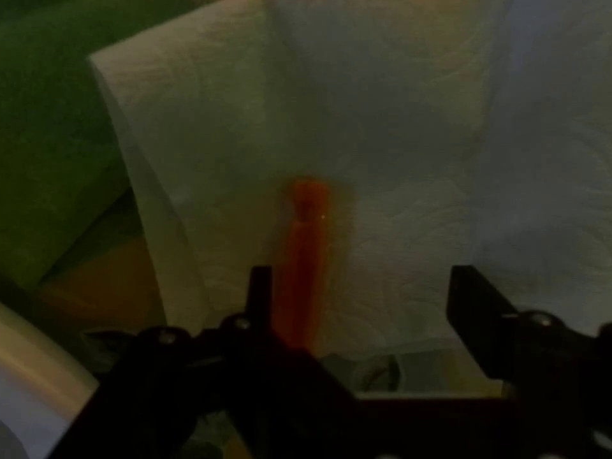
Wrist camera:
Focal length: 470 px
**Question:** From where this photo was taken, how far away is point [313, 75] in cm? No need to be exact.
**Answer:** Point [313, 75] appears at a camera distance of 13 centimetres.

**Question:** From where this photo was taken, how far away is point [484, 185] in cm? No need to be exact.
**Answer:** Point [484, 185] appears at a camera distance of 15 centimetres.

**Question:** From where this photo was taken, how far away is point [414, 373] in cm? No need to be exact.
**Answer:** Point [414, 373] appears at a camera distance of 19 centimetres.

